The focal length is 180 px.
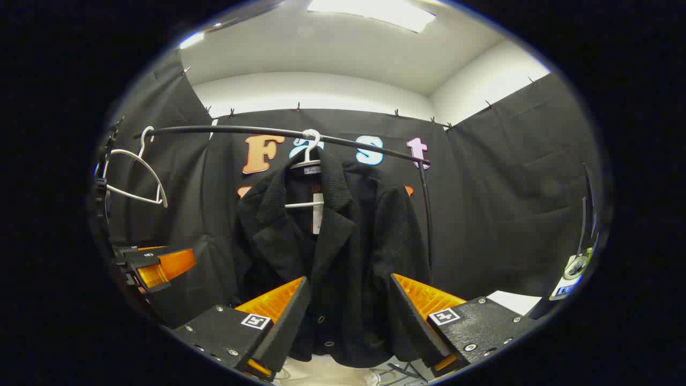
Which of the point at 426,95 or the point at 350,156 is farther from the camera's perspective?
the point at 426,95

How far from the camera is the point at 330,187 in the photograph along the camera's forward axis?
0.30 meters

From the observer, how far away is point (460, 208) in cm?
112.7

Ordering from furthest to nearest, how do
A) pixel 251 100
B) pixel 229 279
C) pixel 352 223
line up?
pixel 251 100 > pixel 229 279 > pixel 352 223

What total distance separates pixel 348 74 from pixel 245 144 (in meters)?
1.91

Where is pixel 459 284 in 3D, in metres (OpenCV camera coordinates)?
(0.921, 0.800, 0.976)

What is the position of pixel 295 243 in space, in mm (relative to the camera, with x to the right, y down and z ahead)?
(-96, 104, 318)

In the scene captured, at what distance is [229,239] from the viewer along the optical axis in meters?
0.90

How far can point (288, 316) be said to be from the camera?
0.08 metres

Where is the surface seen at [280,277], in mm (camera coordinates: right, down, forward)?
(-133, 190, 304)

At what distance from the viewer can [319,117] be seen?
1.11 m

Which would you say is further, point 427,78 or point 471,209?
point 427,78

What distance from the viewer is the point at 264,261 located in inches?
12.45

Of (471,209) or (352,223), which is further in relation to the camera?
(471,209)

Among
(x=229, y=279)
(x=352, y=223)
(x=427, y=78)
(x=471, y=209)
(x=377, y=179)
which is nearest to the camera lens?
(x=352, y=223)

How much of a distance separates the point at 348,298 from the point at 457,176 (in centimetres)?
138.0

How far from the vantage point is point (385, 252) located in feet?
0.87

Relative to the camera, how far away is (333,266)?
27.9cm

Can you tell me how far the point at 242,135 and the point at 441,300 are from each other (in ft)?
4.27

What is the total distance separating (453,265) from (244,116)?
80.68 inches

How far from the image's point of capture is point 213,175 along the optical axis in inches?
33.39

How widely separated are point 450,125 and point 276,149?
1.58 m

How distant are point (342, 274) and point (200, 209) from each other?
39.69 inches
